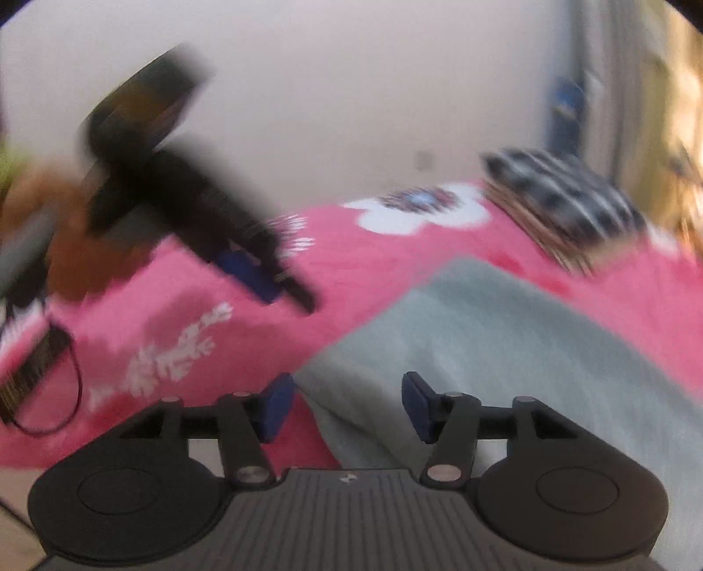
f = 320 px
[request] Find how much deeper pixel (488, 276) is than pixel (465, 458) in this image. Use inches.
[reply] approximately 8.8 in
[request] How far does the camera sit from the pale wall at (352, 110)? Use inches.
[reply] approximately 40.7 in
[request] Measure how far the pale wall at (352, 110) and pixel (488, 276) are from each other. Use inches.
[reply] approximately 39.5 in
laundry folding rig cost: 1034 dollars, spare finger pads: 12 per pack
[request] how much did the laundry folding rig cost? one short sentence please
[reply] the laundry folding rig cost 1034 dollars.
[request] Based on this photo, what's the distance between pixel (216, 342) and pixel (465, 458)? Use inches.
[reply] approximately 10.9 in
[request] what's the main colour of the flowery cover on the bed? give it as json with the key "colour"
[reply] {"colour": "pink"}
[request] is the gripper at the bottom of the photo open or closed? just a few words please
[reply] it's open
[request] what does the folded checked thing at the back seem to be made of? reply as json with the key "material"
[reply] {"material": "fabric"}
